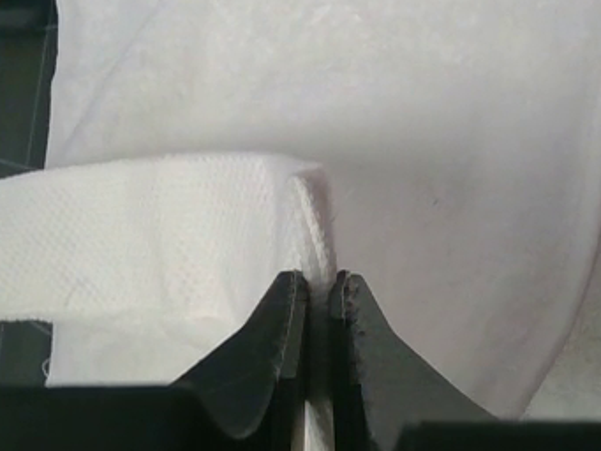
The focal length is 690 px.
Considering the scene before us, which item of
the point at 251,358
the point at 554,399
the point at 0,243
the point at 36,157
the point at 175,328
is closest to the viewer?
the point at 251,358

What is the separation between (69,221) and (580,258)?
211mm

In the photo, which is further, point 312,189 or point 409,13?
point 409,13

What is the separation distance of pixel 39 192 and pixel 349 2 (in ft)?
0.523

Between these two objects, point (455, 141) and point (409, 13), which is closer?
point (455, 141)

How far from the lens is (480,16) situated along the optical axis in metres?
0.236

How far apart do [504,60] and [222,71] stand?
151mm

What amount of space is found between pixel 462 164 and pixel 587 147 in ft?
0.139

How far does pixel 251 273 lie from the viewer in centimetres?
25.9

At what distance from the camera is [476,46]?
0.773ft

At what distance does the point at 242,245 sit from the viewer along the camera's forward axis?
0.849ft

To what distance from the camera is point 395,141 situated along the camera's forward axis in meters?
0.250

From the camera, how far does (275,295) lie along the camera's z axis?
12.9cm

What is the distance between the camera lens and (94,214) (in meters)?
0.297

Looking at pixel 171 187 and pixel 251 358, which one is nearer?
pixel 251 358

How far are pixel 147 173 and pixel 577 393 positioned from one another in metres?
0.176

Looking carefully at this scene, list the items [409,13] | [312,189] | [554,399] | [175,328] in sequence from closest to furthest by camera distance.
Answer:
[312,189]
[554,399]
[409,13]
[175,328]

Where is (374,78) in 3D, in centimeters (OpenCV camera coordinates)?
(2.9, -5.7, 26.4)

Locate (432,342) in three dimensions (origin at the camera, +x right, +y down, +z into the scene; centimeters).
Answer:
(4.5, 4.0, 23.6)

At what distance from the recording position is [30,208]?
0.317 metres

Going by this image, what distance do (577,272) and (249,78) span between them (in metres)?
0.175

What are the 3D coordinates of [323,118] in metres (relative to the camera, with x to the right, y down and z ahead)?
(0.009, -0.043, 0.277)

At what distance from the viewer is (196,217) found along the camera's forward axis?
0.268 m
